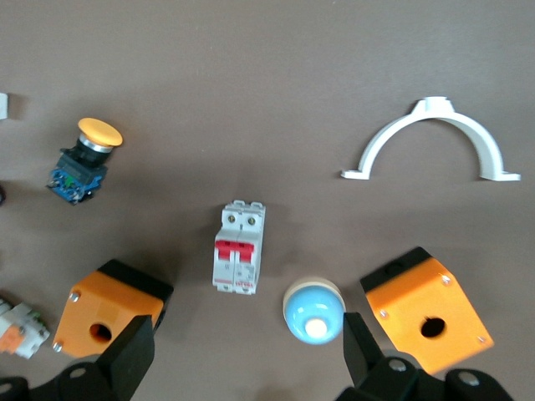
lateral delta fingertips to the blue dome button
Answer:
Right: 5.2 centimetres
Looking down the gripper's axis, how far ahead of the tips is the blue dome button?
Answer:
Roughly 13.2 centimetres
